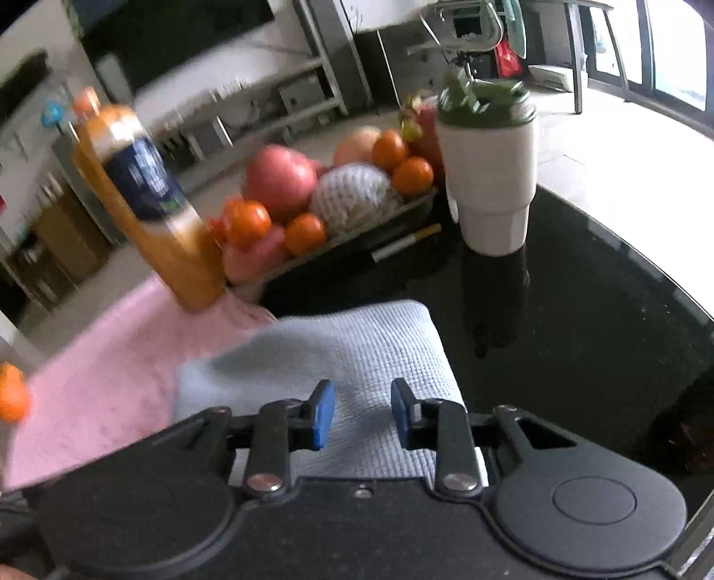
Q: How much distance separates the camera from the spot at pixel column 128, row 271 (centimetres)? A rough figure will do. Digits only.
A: 154
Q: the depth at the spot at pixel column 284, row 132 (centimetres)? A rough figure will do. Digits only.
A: 194
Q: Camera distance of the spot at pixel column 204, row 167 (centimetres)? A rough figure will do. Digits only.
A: 185
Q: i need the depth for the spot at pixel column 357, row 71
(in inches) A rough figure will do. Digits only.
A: 68
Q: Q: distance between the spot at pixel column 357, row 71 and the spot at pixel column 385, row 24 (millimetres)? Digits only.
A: 464
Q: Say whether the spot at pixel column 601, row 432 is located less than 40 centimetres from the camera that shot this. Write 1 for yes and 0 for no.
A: 1
